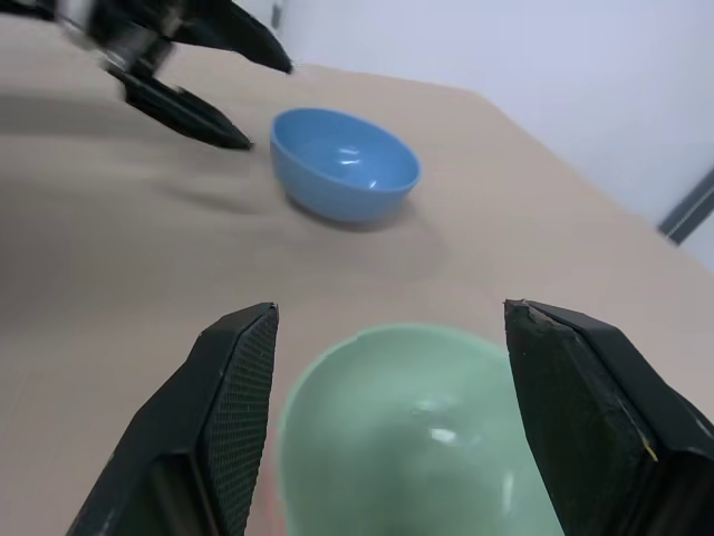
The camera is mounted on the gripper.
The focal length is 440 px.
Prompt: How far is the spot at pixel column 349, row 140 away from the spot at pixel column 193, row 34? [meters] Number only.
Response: 0.18

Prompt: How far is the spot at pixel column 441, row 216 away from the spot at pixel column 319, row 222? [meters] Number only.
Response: 0.13

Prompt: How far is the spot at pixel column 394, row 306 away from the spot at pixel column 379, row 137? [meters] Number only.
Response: 0.18

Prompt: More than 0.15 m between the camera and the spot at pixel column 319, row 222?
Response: yes

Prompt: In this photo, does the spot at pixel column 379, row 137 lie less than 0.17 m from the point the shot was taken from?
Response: no

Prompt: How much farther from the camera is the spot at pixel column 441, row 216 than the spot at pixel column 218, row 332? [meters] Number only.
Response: 0.35

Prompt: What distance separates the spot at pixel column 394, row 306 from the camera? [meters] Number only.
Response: 0.32

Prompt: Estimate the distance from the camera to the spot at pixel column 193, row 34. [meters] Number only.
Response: 0.25

